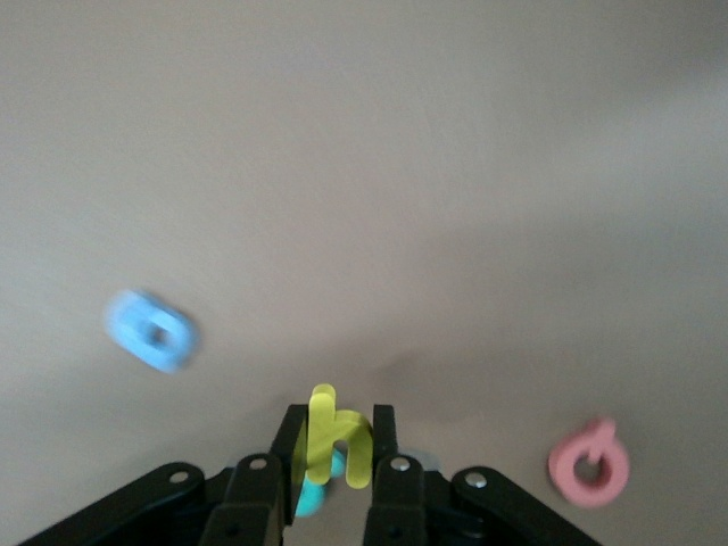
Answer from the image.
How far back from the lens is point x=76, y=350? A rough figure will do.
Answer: 20 cm.
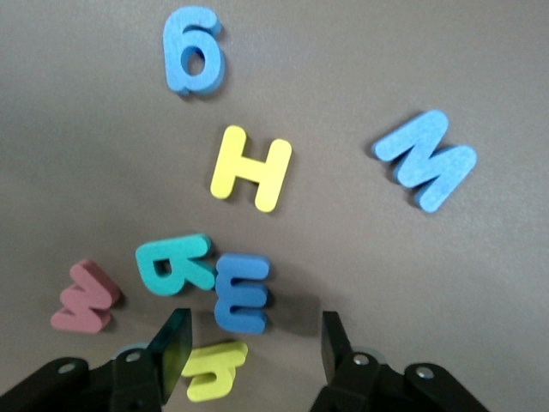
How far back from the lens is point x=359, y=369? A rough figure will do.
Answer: 11 cm.
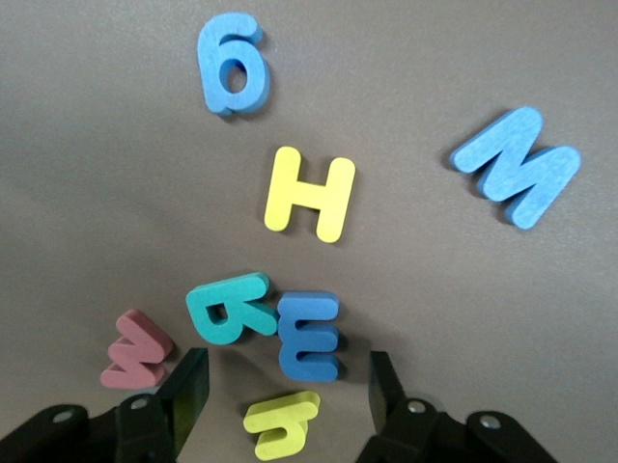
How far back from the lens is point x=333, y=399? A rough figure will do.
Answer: 16 cm.
